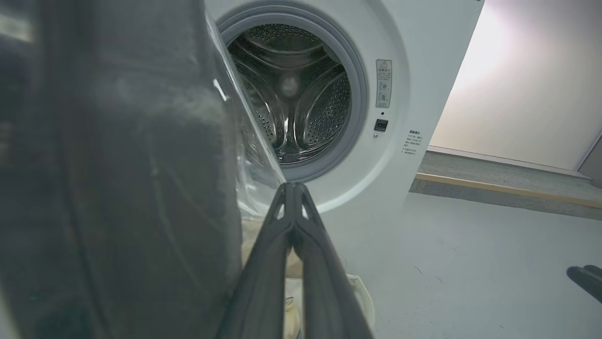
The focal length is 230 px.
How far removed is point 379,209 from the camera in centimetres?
52.0

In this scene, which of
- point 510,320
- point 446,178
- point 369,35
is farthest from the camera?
point 446,178

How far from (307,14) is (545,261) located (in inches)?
50.87

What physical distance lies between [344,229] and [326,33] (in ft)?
1.362

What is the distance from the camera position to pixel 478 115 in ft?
4.634

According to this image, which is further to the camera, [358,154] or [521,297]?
[521,297]

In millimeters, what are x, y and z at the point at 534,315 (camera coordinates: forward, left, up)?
(657, -727, -462)

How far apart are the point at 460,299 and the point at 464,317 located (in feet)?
0.205

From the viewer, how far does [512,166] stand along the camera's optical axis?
4.953ft

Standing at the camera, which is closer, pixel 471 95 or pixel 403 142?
pixel 403 142

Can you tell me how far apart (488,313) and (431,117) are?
2.166ft

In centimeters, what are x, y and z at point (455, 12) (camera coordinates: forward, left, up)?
(34.8, -24.8, 24.0)

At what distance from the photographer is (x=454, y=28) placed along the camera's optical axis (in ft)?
1.176

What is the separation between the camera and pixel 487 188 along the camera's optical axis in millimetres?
1227

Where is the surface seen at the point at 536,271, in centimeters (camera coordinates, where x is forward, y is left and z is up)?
(82.7, -91.1, -40.5)

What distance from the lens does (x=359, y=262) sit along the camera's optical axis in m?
0.601

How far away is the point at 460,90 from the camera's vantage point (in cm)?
134.5

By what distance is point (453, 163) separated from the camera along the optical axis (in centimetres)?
141.4

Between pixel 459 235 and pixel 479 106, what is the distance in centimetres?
89.4

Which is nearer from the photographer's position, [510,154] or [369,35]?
[369,35]

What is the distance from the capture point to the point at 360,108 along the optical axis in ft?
1.440

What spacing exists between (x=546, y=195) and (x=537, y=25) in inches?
37.01

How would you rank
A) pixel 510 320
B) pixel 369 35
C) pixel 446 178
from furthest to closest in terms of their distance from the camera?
pixel 446 178 > pixel 510 320 > pixel 369 35
